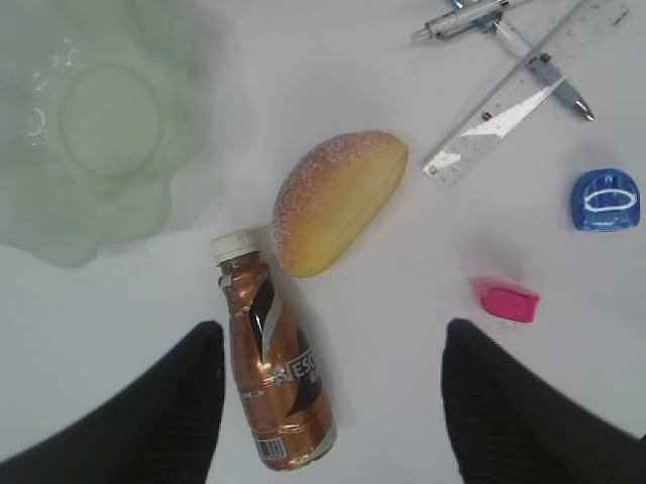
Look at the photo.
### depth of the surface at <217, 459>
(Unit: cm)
40.6 cm

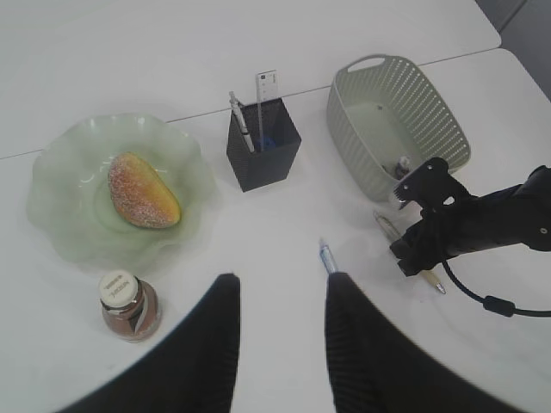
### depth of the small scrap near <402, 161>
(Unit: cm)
65.6 cm

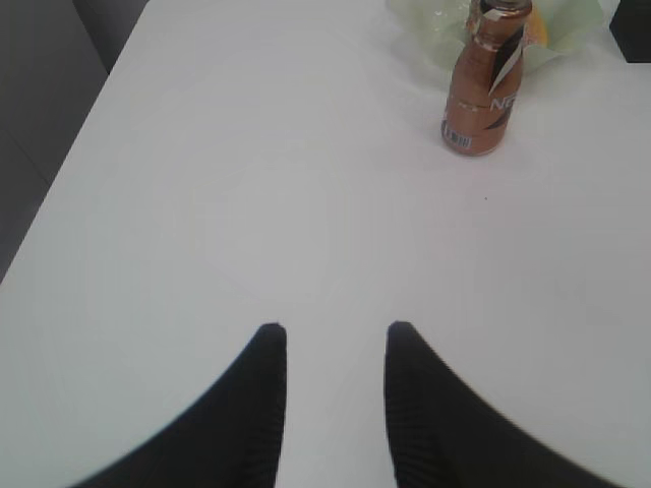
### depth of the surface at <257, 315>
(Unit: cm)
39.2 cm

